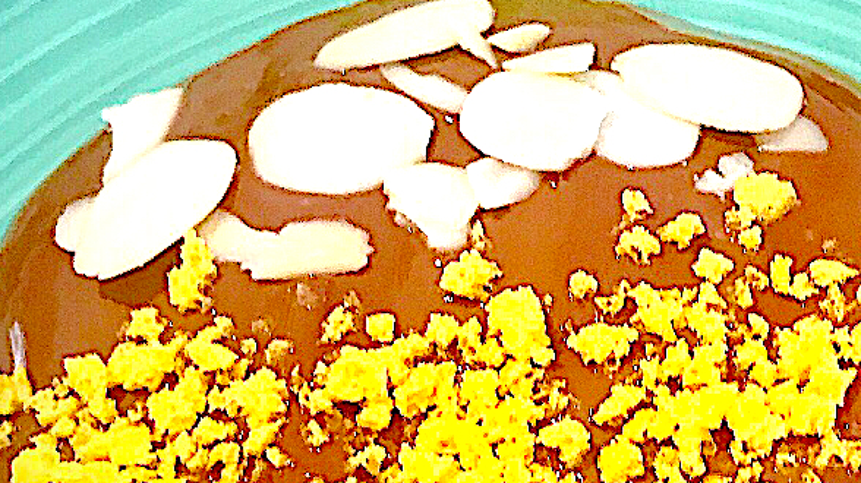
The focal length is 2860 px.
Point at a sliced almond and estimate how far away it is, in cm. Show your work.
Position in the image: (712, 85)
Edge pixels: (614, 63), (801, 106)
Size in pixels = sqrt((801 - 614)^2 + (106 - 63)^2) = 192 px
Real size ≈ 2.4 cm
Depth = focal length * real size / size in pixels = 2860 * 2.4 / 192 = 35.8 cm
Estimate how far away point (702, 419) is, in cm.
32.1
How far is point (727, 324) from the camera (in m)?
0.328
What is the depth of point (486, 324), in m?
0.327
